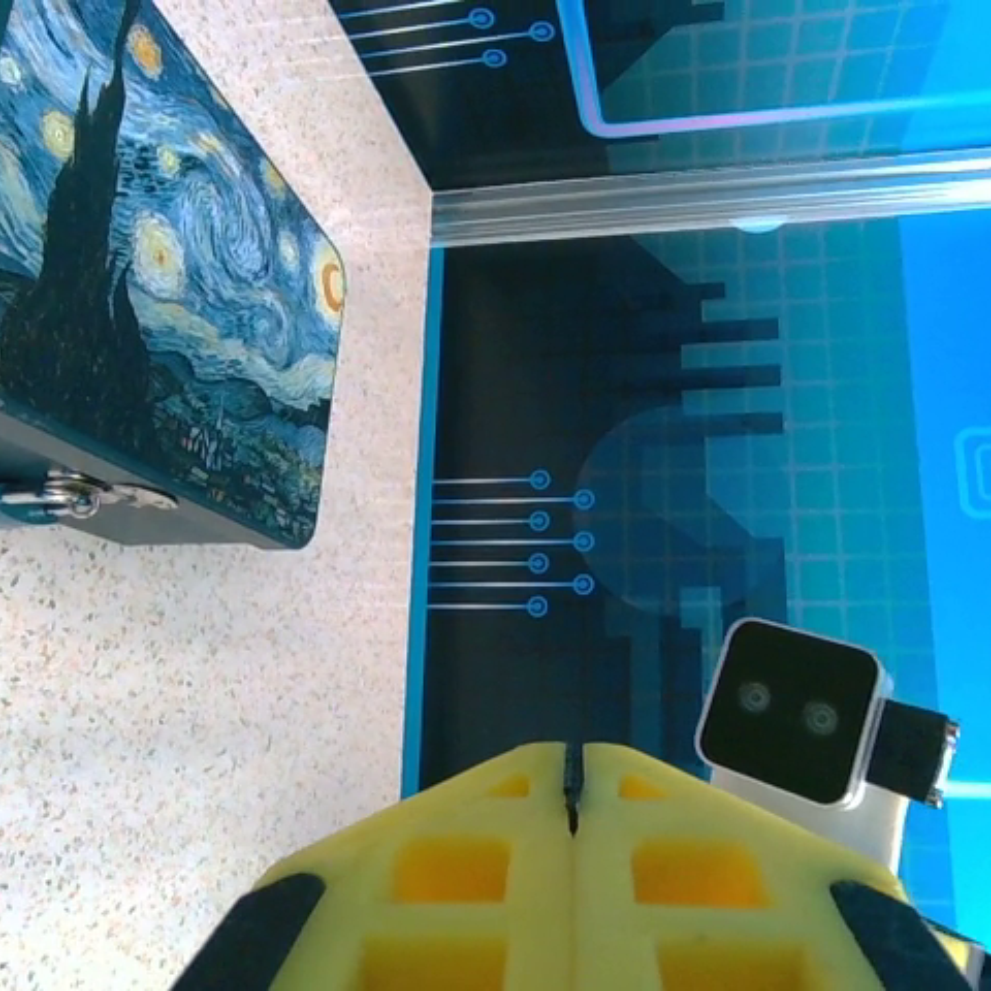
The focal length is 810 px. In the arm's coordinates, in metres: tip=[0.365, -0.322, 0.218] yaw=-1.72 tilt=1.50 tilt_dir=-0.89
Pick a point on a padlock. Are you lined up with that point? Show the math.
Padlock: pixel (44, 496)
Going straight down, the gripper lands: left of the picture
Gap right in the picture ≈ 0.093 m
Gap up in the picture ≈ 0.078 m
Picture right, in the arm's axes = (cos(yaw), sin(yaw)) = (cos(-1.72), sin(-1.72)) = (-0.149, -0.989)
Picture up, in the arm's axes = (-sin(yaw), cos(yaw)) = (0.989, -0.149)
Move = gap right × picture right + gap up × picture up = 0.093 × (-0.149, -0.989) + 0.078 × (0.989, -0.149) = (0.063, -0.104) m
Target = tip + move = (0.365, -0.322) + (0.063, -0.104) = (0.428, -0.426) m
Distance to move = √(0.063² + (-0.104)²) = 0.122 m
Lined up (within 0.02 m)? 0.122 ≥ 0.02, so no
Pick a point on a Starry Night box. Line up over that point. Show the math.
Starry Night box: pixel (133, 269)
Going straight down, the gripper lands: left of the picture
Gap right in the picture ≈ 0.062 m
Gap up in the picture ≈ 0.129 m
Picture right, in the arm's axes = (cos(yaw), sin(yaw)) = (cos(-1.72), sin(-1.72)) = (-0.149, -0.989)
Picture up, in the arm's axes = (-sin(yaw), cos(yaw)) = (0.989, -0.149)
Move = gap right × picture right + gap up × picture up = 0.062 × (-0.149, -0.989) + 0.129 × (0.989, -0.149) = (0.118, -0.081) m
Target = tip + move = (0.365, -0.322) + (0.118, -0.081) = (0.483, -0.403) m
Distance to move = √(0.118² + (-0.081)²) = 0.143 m
Lined up before the move (within 0.02 m)? 0.143 ≥ 0.02, so no
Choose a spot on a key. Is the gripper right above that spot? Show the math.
Key: pixel (570, 781)
Going straight down, the gripper lands: left of the picture
Gap right in the picture ≈ -0.014 m, after correcting for the viewing angle (in raw pixels, the point is right of the landing spot)
Gap up in the picture ≈ 0.001 m
Picture right, in the arm's axes = (cos(yaw), sin(yaw)) = (cos(-1.72), sin(-1.72)) = (-0.149, -0.989)
Picture up, in the arm's axes = (-sin(yaw), cos(yaw)) = (0.989, -0.149)
Move = gap right × picture right + gap up × picture up = -0.014 × (-0.149, -0.989) + 0.001 × (0.989, -0.149) = (0.003, 0.014) m
Target = tip + move = (0.365, -0.322) + (0.003, 0.014) = (0.368, -0.308) m
Distance to move = √(0.003² + 0.014²) = 0.014 m
Lined up (within 0.02 m)? 0.014 < 0.02, so yes
